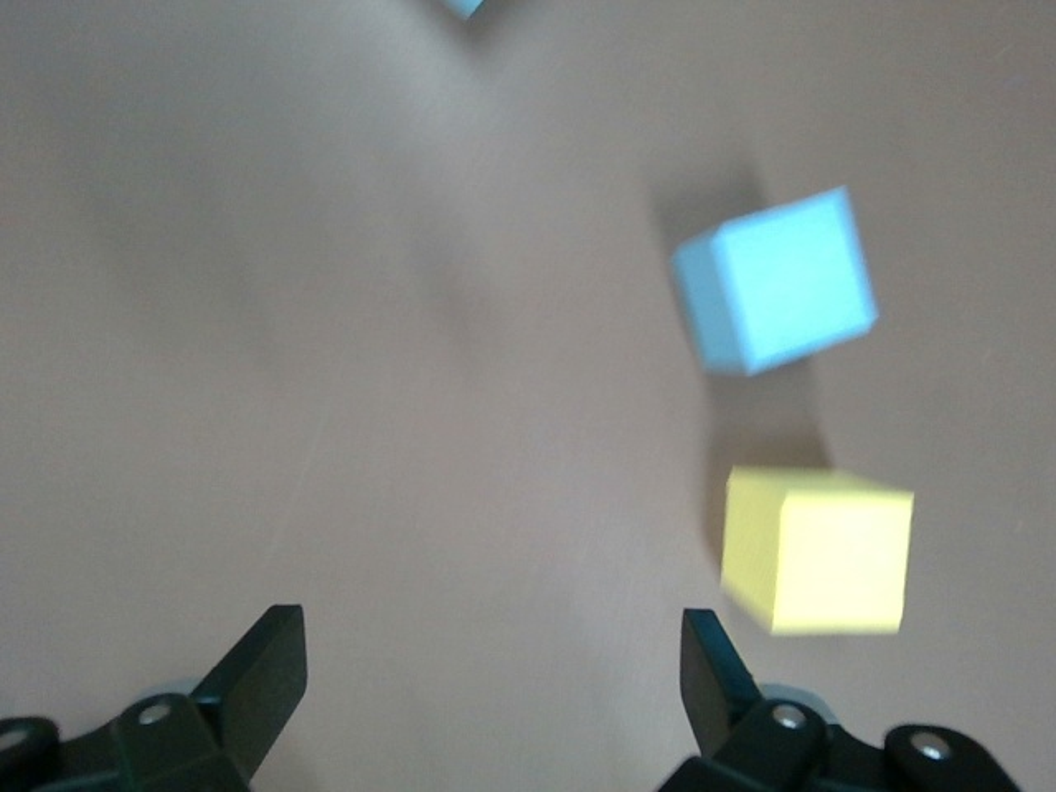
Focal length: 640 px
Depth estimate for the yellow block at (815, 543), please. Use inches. 11.2in.
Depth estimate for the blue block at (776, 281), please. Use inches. 10.8in.
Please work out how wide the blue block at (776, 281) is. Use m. The blue block at (776, 281): about 0.085m.
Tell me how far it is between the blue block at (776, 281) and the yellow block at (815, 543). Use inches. Just about 4.6in.
